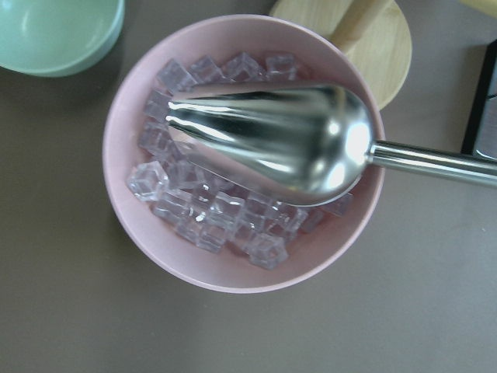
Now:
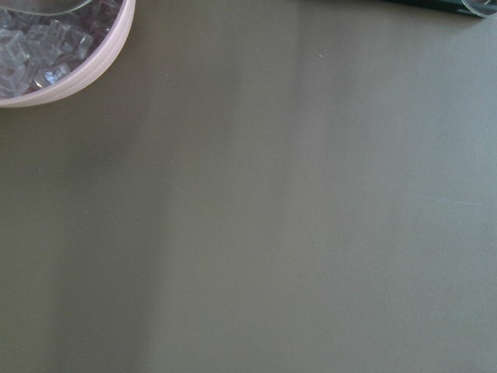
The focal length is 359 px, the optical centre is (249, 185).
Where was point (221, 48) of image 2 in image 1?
[414, 219]
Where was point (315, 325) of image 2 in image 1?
out of view
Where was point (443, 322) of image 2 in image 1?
out of view
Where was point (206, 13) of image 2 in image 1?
[404, 184]
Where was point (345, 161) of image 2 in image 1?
out of view
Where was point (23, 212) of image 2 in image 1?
[210, 357]
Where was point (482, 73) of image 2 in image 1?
out of view
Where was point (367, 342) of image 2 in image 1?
out of view
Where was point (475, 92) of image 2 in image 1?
out of view
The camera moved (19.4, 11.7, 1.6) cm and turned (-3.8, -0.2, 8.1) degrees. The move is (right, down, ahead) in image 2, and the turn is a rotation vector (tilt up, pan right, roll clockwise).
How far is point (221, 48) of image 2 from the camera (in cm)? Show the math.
Match in image 1: (414, 219)
Lens distortion: small
Without the rotation = (414, 219) rotated by (3.8, 0.2, -8.1) degrees = (417, 172)
Shift in x = 417 - 221 = 196 px
Pixels from centre = 417 - 249 = 168 px
Depth = (focal length * move right - pixels from centre * move ahead) / shift = (359 * 19.4 - 168 * 1.6) / 196 = (6964.6 - 268.8) / 196 = 6695.8 / 196 = 34.2 cm
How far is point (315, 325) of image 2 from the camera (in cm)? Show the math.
Match in image 1: out of view, so can't triangulate
Depth by eye ~ 34.6 cm
